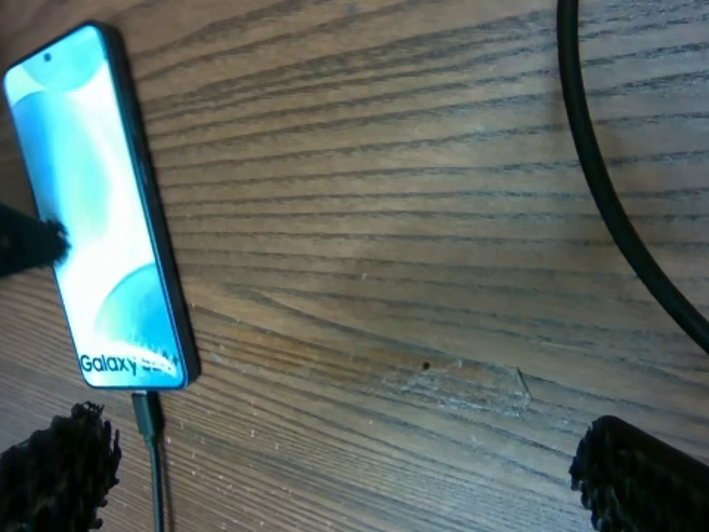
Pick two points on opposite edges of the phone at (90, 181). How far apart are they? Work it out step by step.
True size ≈ 15.5 cm
Endpoints: (56, 39), (141, 388)
Size in the image = √((141 - 56)² + (388 - 39)²) = 359 px
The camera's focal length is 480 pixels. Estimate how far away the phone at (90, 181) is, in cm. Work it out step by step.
Distance = focal length · true size / size in the image = 480 · 15.5 / 359 = 20.7 cm
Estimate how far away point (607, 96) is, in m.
0.129
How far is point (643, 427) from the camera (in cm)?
14.1
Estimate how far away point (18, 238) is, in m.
0.207
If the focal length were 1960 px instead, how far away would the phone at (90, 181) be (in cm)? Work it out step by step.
Distance = focal length · true size / size in the image = 1960 · 15.5 / 359 = 84.6 cm
